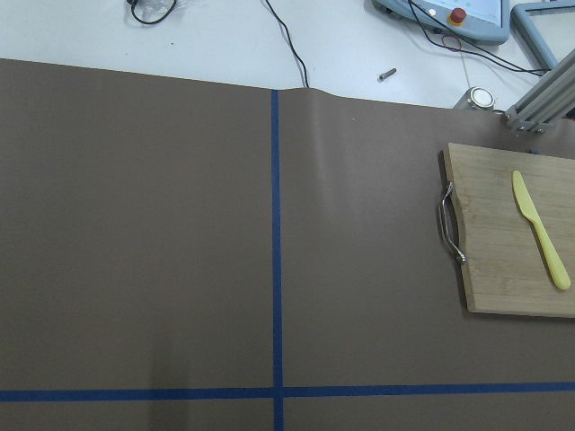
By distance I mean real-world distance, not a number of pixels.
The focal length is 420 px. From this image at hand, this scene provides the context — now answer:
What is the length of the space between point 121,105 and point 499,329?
555 millimetres

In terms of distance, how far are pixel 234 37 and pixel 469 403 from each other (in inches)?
26.78

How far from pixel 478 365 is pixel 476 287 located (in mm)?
92

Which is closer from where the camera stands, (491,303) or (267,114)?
(491,303)

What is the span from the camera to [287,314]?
1.553 feet

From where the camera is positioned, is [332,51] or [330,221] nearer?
[330,221]

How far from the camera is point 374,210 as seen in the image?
21.58 inches

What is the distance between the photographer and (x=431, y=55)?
2.748 ft

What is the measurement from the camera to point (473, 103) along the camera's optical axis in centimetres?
74.2

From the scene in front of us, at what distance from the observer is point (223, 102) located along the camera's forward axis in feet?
1.869

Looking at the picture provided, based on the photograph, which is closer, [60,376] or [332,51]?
[60,376]

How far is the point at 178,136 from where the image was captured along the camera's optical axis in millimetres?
536

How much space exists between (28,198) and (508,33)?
91.5 cm

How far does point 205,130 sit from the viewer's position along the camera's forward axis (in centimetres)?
54.7

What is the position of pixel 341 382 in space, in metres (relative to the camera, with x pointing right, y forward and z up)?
(0.059, 0.456, -0.179)

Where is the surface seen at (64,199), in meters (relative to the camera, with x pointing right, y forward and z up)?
(-0.255, 0.476, 0.021)

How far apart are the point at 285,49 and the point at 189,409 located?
620 mm

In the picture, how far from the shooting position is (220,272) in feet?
1.566

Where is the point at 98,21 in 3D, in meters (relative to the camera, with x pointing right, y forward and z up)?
(-0.324, 0.712, 0.337)

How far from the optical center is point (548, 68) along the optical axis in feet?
2.815

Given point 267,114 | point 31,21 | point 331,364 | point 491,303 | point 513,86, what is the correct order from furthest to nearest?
point 513,86
point 31,21
point 267,114
point 491,303
point 331,364

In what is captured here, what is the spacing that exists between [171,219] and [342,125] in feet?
0.894

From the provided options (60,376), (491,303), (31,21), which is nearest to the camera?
(60,376)
